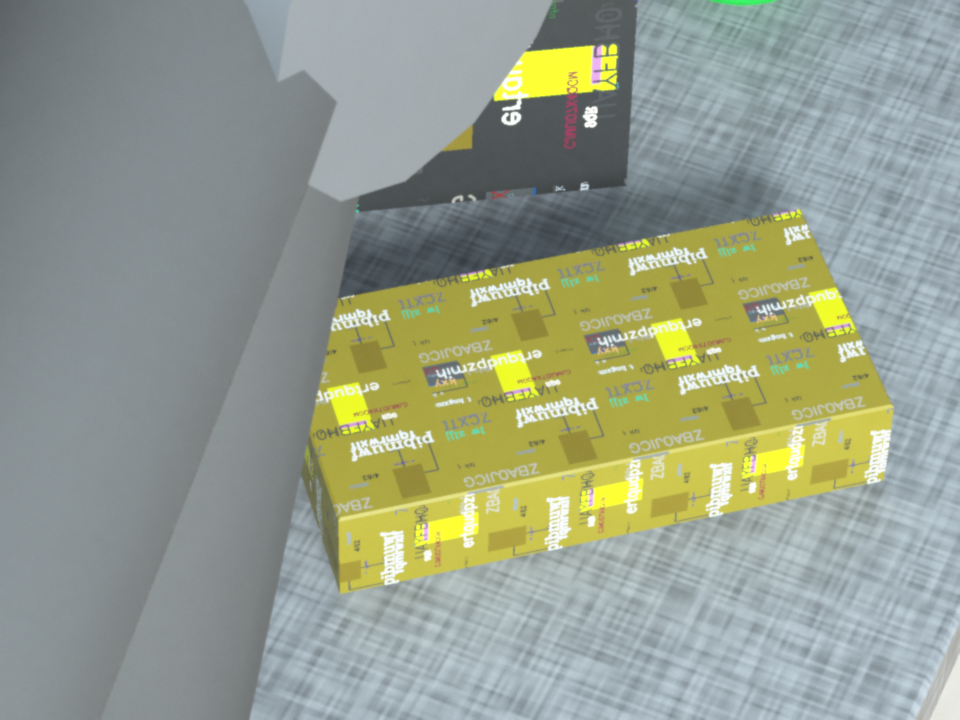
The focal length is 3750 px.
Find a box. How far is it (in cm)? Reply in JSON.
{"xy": [588, 400], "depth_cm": 113.8}
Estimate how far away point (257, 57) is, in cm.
69.5
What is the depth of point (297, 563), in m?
1.140
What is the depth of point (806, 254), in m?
1.181
